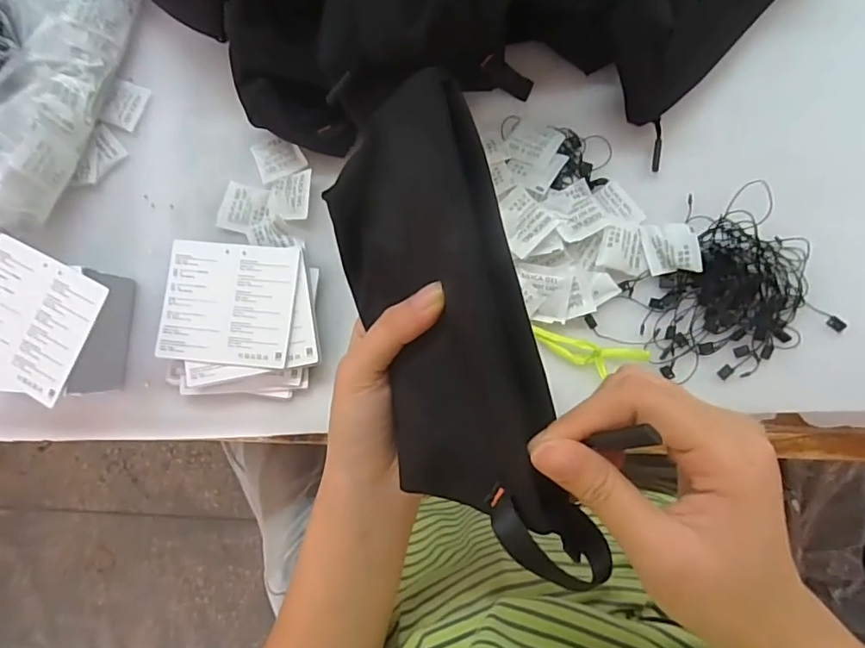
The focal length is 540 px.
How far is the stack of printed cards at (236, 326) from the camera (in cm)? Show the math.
Edge pixels: (155, 342), (318, 342)
Actual span ≈ 12.4 cm
Span in the image = 318 - 155 = 163 px
Depth = focal length * actual span / span in the image = 540 * 12.4 / 163 = 41.1 cm
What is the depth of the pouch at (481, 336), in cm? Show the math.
Edge pixels: (406, 80), (569, 589)
Actual span ≈ 23.2 cm
Span in the image = sqrt((569 - 406)^2 + (589 - 80)^2) = 534 px
Depth = focal length * actual span / span in the image = 540 * 23.2 / 534 = 23.5 cm
